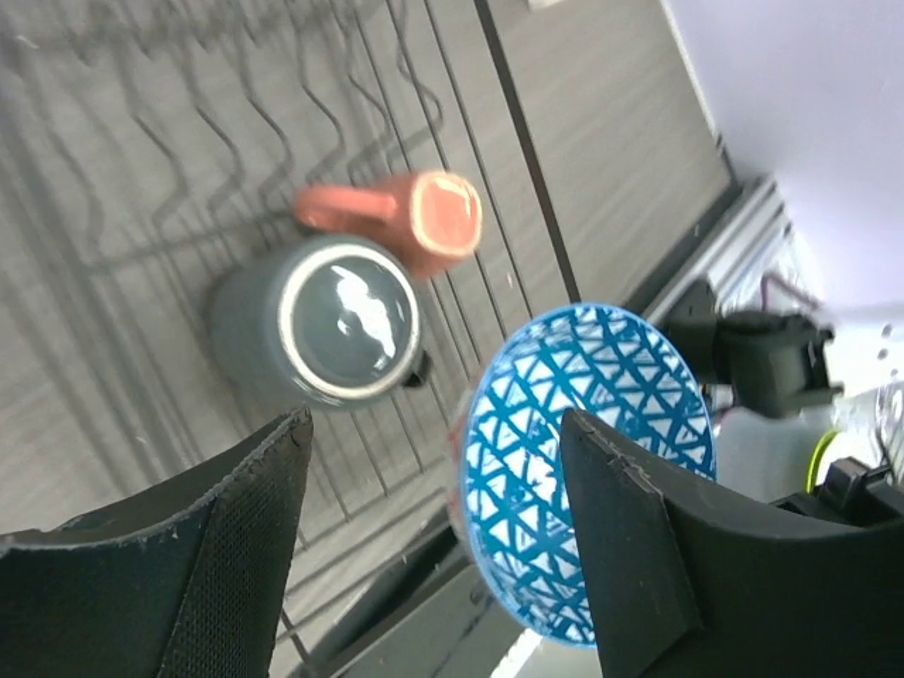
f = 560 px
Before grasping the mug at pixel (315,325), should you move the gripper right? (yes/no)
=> No
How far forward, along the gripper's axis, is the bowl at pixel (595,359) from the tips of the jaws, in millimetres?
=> 54 millimetres
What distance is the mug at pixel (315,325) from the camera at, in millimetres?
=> 246 millimetres
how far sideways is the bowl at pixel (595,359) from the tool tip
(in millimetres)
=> Right: 60 millimetres
